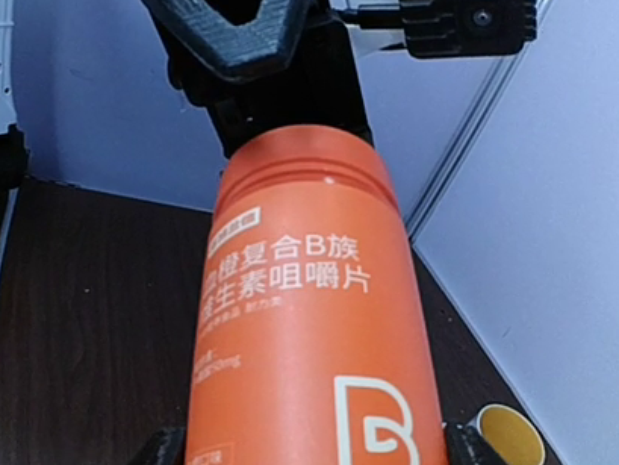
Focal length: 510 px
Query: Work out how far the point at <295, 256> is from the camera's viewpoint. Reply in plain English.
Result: It's 9.8 centimetres away.
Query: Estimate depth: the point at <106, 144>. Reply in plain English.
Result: It's about 72.1 centimetres away.
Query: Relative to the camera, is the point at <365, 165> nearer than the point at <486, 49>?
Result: Yes
